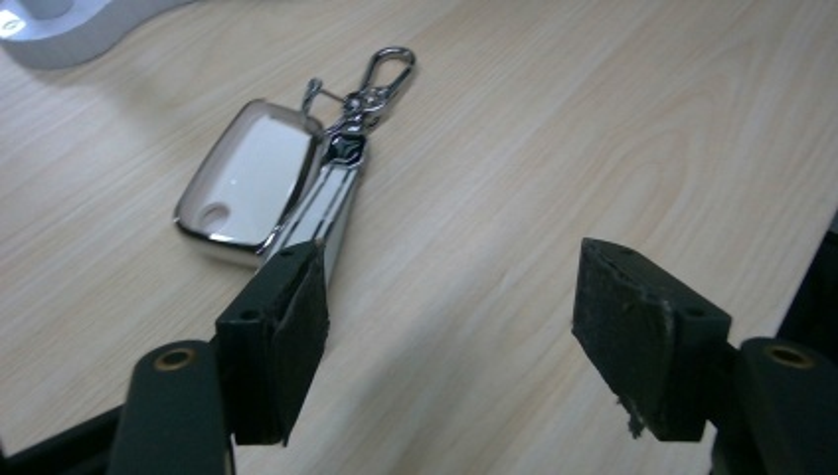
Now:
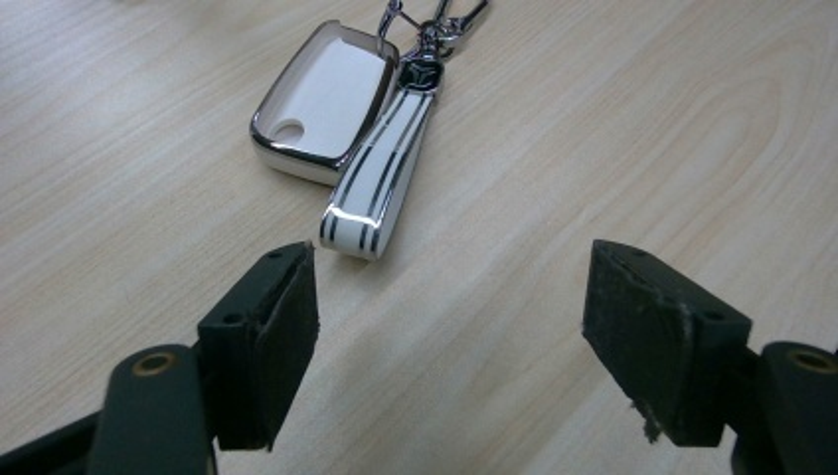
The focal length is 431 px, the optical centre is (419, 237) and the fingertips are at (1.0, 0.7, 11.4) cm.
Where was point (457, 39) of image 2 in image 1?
[383, 108]
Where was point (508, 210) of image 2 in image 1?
[433, 281]
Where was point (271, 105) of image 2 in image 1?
[198, 189]
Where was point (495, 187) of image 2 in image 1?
[420, 257]
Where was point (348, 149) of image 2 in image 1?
[272, 231]
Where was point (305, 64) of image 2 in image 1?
[232, 144]
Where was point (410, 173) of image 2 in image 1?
[338, 244]
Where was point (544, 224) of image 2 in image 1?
[466, 295]
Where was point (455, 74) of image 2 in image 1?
[381, 142]
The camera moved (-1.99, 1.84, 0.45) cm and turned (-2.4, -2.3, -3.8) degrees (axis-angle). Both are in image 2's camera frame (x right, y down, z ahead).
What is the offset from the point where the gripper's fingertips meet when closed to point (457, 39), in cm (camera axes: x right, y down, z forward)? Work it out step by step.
Match in image 1: (383, 108)
Lens distortion: small
Without the rotation = (383, 108) rotated by (2.4, 2.3, 3.8) degrees = (409, 87)
Shift in x = 409 − 457 = -48 px
Pixels from centre = 409 − 419 = -10 px
Depth = (focal length × move right − pixels from centre × move ahead) / shift = (431 × (-1.99) − (-10) × 0.45) / (-48) = (-857.69 − (-4.5)) / (-48) = -853.19 / (-48) = 17.8 cm
Right of the camera = (x − centre x) × depth / focal length = (457 − 419) × 17.8 / 431 = 1.6 cm
Down from the camera = (y − centre y) × depth / focal length = (39 − 237) × 17.8 / 431 = -8.2 cm
From the fingertips = (right, down, depth) − fingertips = (1.6, -8.2, 17.8) − (1.0, 0.7, 11.4) = (0.6, -8.9, 6.4) cm
Would the fingertips close on that exact spot? no
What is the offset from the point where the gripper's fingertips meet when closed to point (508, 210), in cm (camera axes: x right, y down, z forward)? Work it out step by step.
Match in image 1: (433, 281)
Lens distortion: small
Without the rotation = (433, 281) rotated by (2.4, 2.3, 3.8) degrees = (448, 264)
Shift in x = 448 − 508 = -60 px
Pixels from centre = 448 − 419 = 29 px
Depth = (focal length × move right − pixels from centre × move ahead) / shift = (431 × (-1.99) − 29 × 0.45) / (-60) = (-857.69 − 13.05) / (-60) = -870.74 / (-60) = 14.5 cm
Right of the camera = (x − centre x) × depth / focal length = (508 − 419) × 14.5 / 431 = 3.0 cm
Down from the camera = (y − centre y) × depth / focal length = (210 − 237) × 14.5 / 431 = -0.9 cm
From the fingertips = (right, down, depth) − fingertips = (3.0, -0.9, 14.5) − (1.0, 0.7, 11.4) = (2.0, -1.6, 3.1) cm
Would the fingertips close on that exact spot? no
